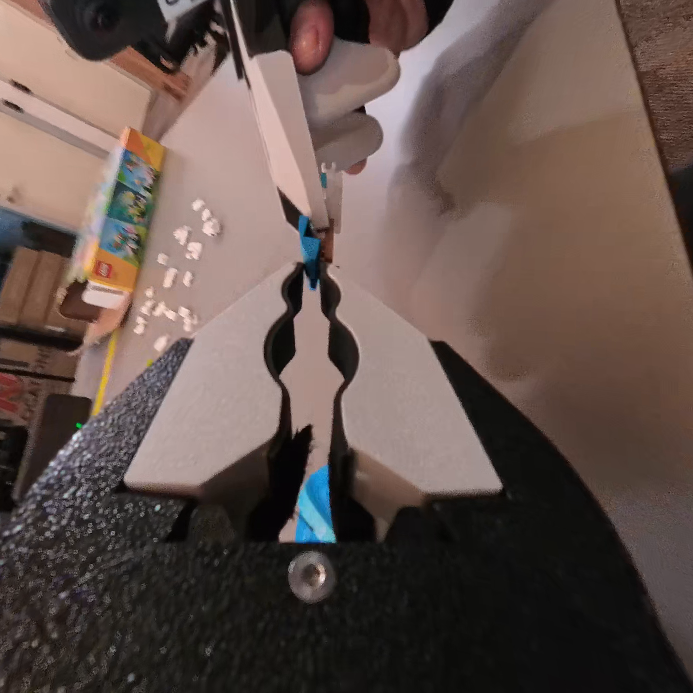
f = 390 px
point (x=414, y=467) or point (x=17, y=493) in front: point (x=414, y=467)
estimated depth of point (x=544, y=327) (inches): 5.9
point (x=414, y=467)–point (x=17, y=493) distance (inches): 23.4
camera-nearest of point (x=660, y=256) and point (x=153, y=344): point (x=660, y=256)
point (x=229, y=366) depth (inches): 3.4
